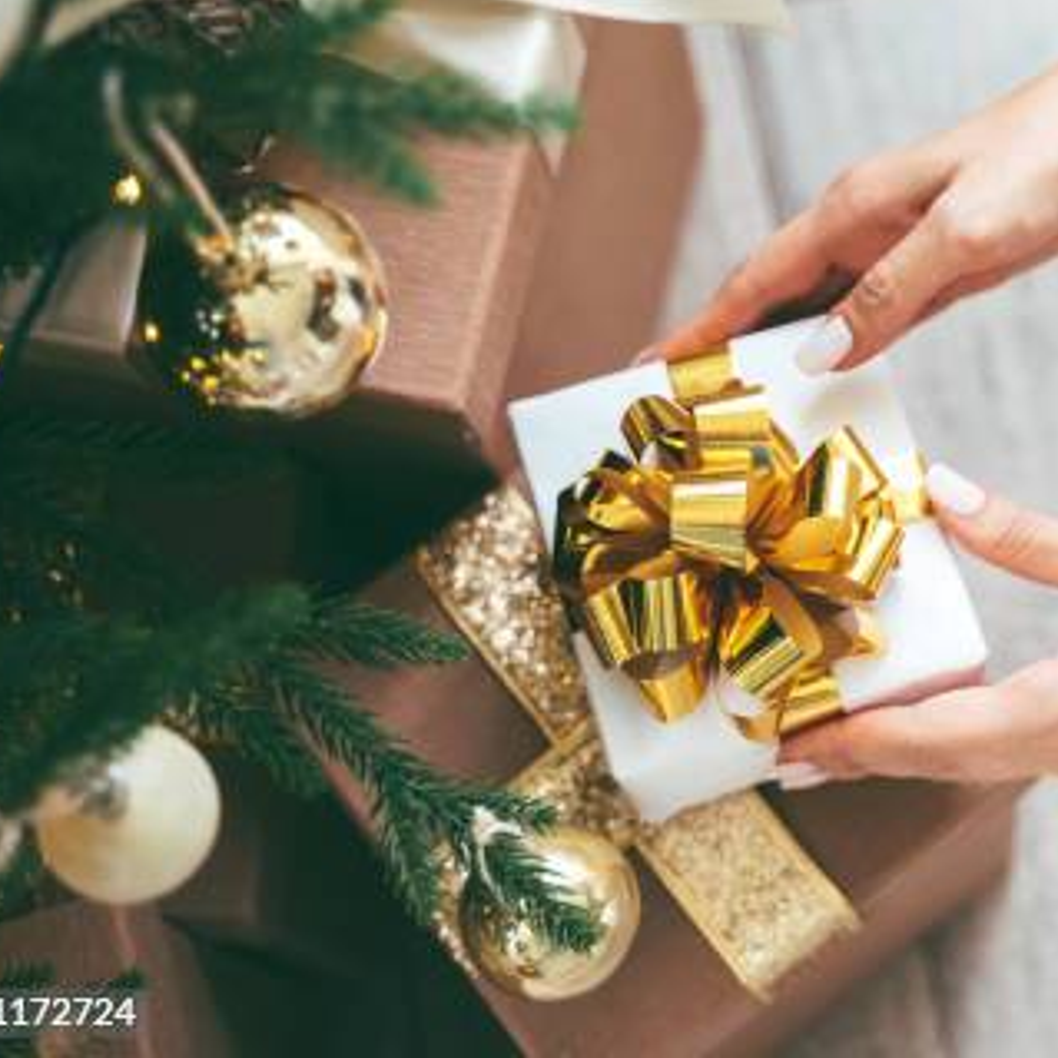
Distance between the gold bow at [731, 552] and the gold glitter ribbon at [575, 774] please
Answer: Around 4.4 inches.
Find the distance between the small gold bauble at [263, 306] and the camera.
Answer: Around 29.2 inches.
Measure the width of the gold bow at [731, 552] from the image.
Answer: Around 4.0 inches.
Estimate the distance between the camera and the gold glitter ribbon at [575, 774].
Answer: Around 34.2 inches.
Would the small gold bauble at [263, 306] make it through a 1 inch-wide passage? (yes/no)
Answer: No.
